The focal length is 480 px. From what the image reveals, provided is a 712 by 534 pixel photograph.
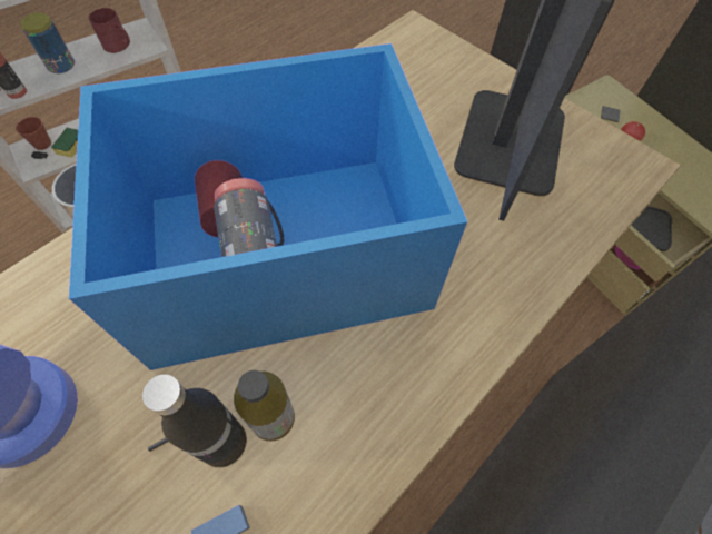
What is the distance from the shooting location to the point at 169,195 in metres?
0.78

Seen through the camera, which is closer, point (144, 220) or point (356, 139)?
point (144, 220)

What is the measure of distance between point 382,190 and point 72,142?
4.487 ft

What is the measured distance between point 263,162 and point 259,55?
189.0cm

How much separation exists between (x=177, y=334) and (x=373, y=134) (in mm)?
426

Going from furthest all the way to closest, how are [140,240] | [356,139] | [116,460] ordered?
[356,139]
[140,240]
[116,460]

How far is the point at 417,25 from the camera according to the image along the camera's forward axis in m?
1.03

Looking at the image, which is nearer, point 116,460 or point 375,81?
point 116,460

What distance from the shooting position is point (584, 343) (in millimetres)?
1678

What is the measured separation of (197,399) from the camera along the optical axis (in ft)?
1.49

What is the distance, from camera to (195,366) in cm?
65.2

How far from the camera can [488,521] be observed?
80.9cm

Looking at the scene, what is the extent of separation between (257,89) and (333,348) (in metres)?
0.36

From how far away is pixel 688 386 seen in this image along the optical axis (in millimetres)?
484

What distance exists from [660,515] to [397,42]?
3.028ft

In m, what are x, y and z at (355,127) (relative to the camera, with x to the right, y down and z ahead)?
(-0.001, -0.216, 0.750)

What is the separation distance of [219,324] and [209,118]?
292mm

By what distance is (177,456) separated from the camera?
595 mm

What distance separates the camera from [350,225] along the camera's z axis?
76.6 cm

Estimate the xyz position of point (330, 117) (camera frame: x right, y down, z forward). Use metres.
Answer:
(-0.037, -0.223, 0.721)

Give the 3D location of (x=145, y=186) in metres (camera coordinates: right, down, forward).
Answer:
(-0.327, -0.125, 0.751)

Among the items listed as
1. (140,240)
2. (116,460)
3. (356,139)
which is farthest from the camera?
(356,139)
